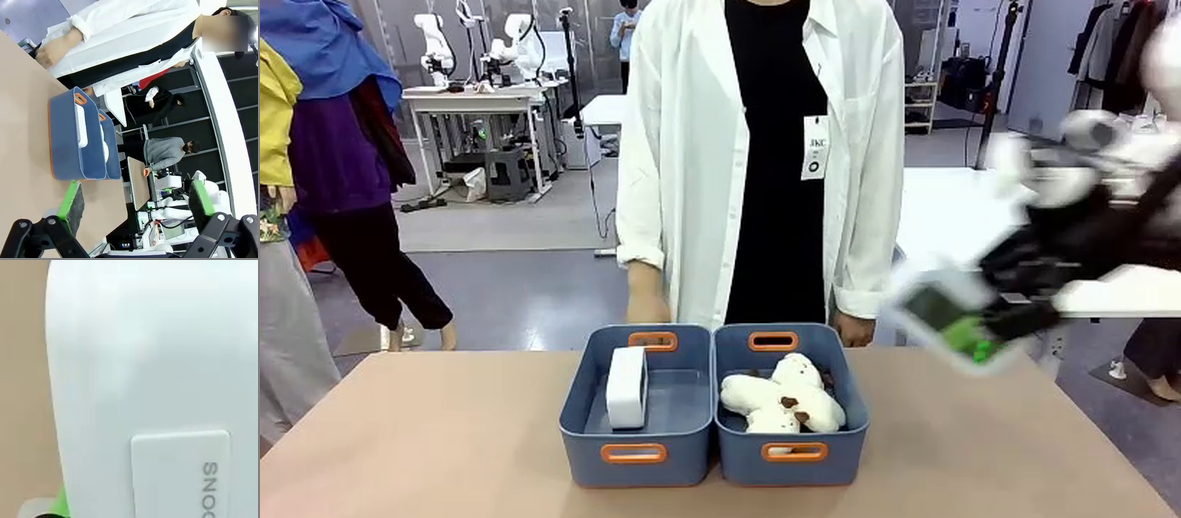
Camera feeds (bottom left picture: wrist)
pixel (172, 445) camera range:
9.0 centimeters.
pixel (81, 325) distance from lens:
8.3 centimeters.
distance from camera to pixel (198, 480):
9.3 centimeters.
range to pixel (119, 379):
8.5 centimeters.
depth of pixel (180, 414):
8.7 centimeters.
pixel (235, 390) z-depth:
8.6 centimeters.
